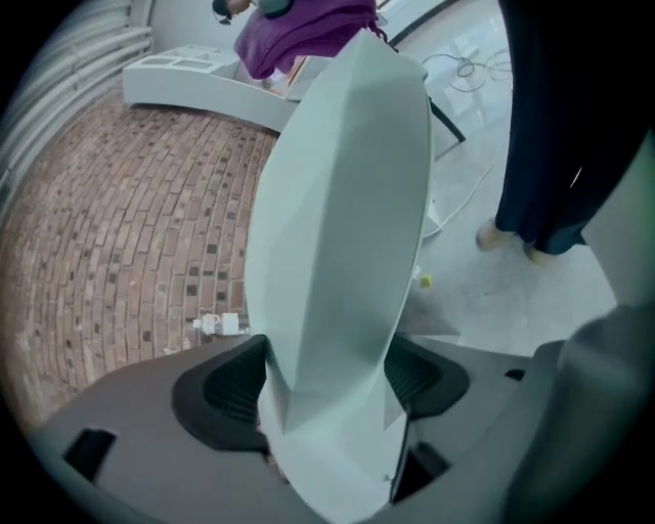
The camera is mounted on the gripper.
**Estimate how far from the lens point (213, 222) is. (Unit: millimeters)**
597 millimeters

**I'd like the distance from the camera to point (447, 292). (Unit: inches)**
24 inches

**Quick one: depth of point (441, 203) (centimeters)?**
66 centimeters

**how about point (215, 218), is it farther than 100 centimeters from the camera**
No

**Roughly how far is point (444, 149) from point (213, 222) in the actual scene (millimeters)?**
1243 millimeters

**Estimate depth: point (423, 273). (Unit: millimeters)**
724 millimeters

